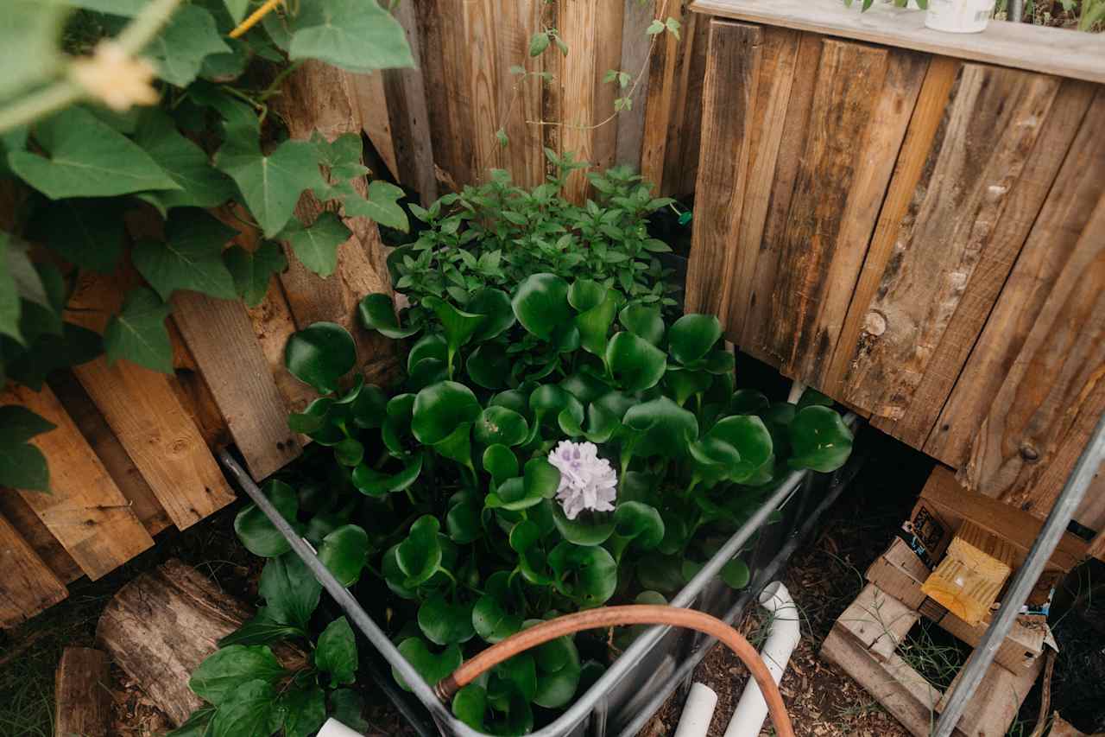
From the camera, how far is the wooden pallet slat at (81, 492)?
129.9 centimeters
